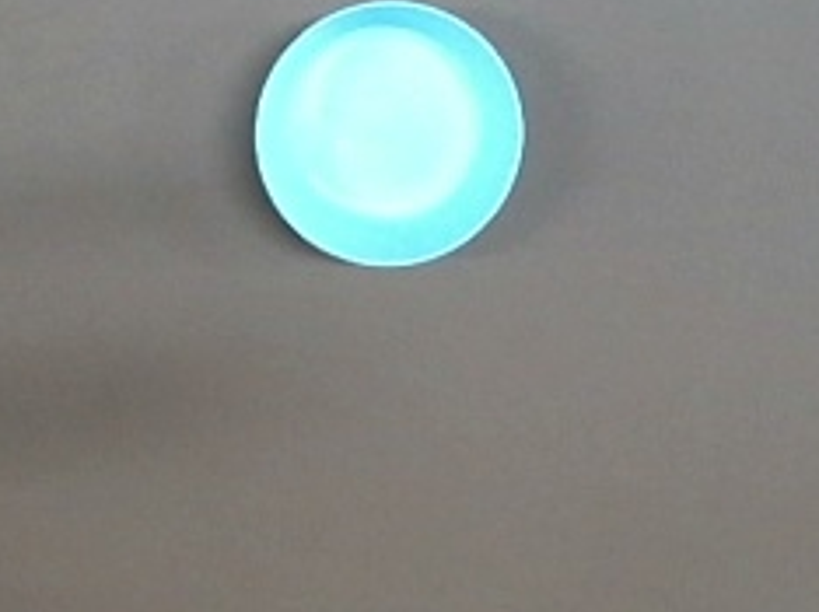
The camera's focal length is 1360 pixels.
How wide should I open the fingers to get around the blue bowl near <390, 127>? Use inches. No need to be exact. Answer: approx. 5 in
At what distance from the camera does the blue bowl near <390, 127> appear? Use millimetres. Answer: approx. 636 mm
